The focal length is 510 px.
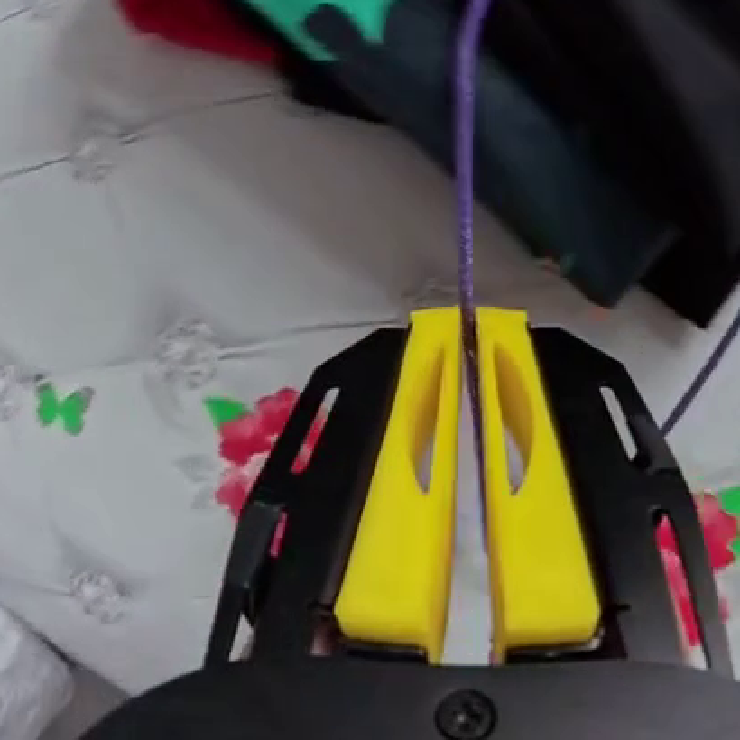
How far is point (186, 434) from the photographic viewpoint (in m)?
0.19

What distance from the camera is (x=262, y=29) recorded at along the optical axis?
0.16 meters

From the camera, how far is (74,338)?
195mm

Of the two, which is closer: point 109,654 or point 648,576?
point 648,576

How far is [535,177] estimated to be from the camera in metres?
0.12

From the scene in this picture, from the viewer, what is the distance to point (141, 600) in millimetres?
203

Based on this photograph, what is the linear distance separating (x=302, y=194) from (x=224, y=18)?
74 mm

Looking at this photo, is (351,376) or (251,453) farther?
(251,453)

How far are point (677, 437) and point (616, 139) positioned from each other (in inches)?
4.64

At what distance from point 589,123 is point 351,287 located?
9.8 centimetres

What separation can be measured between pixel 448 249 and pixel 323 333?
5.4 cm

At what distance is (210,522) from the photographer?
0.20 meters

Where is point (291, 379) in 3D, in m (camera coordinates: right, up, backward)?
(-0.029, -0.004, -0.186)

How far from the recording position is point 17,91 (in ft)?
0.62

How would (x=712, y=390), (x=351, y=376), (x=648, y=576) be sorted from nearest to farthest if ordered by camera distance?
(x=648, y=576), (x=351, y=376), (x=712, y=390)

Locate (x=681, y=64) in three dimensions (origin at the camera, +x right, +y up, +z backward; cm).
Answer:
(7.8, 7.7, -9.8)

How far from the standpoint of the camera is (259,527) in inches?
2.99

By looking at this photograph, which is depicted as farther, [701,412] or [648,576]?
[701,412]

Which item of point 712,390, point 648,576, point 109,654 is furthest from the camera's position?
point 109,654

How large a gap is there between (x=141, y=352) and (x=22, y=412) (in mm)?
72

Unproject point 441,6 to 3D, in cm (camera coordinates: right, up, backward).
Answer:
(1.6, 9.5, -11.1)

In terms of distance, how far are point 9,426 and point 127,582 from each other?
0.09 m

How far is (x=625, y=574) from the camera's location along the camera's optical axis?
2.37 inches
